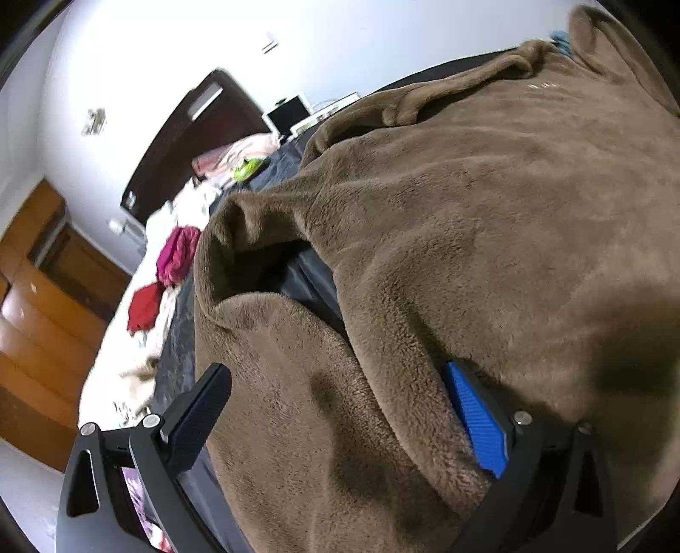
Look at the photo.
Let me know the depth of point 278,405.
13.1 cm
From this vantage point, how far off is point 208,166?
117.7 cm
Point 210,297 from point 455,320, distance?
15.8 cm
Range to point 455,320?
10.9 cm
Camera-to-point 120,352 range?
90.7 cm
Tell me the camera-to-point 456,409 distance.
8.5 cm
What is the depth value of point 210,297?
17.3 cm
